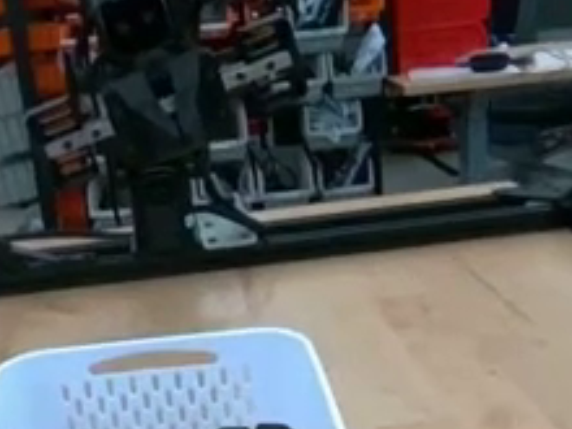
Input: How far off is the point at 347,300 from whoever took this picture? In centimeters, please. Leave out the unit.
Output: 72.1
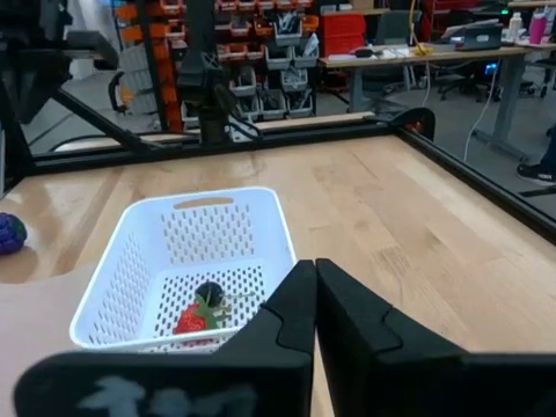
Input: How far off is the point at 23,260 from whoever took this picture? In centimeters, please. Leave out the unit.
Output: 48.7
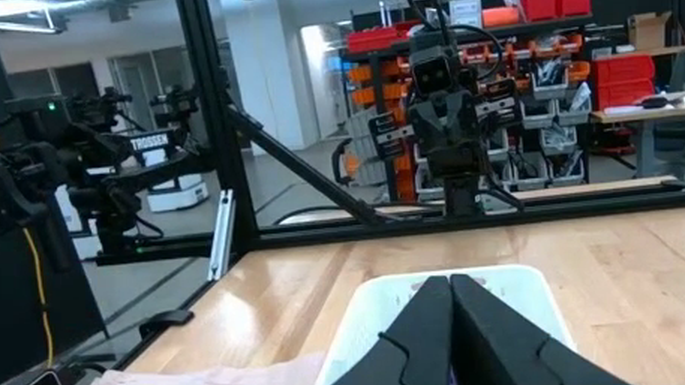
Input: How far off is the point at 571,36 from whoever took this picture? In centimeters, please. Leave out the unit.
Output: 262.9
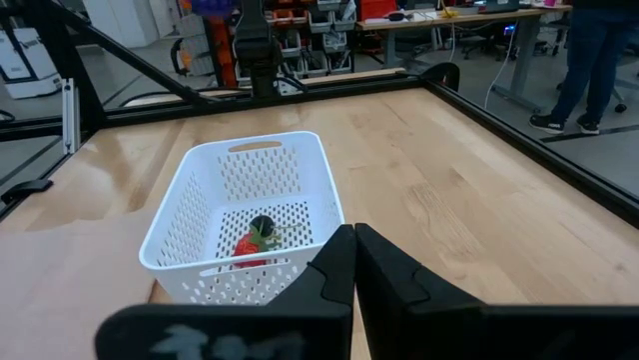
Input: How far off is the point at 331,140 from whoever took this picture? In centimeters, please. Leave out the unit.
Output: 59.2
